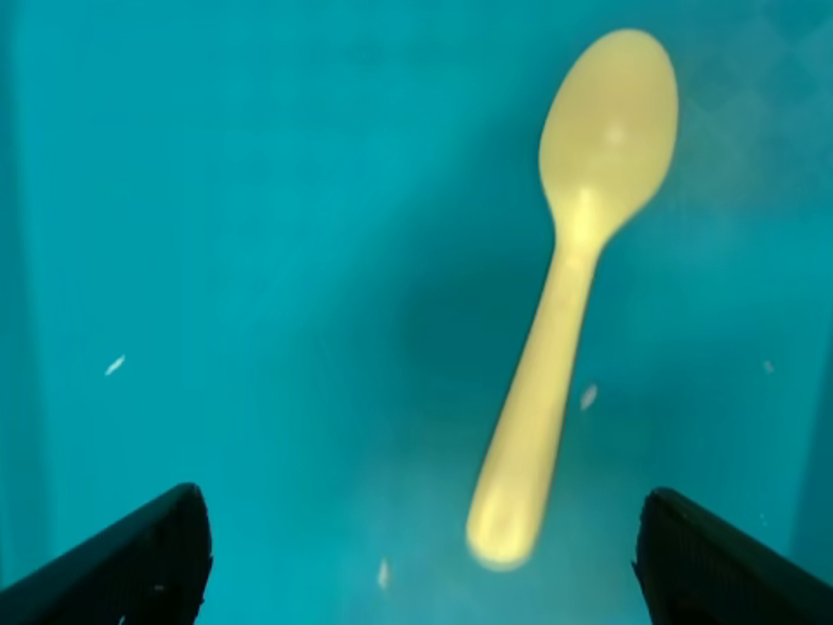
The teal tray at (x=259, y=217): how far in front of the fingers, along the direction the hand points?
~11 centimetres
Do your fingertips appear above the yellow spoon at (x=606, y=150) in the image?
no
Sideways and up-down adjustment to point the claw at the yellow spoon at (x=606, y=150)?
right: 5 centimetres and up: 5 centimetres
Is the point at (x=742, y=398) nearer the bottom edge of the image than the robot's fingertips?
no
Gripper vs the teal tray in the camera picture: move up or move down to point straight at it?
up
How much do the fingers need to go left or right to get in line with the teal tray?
left: 5 centimetres
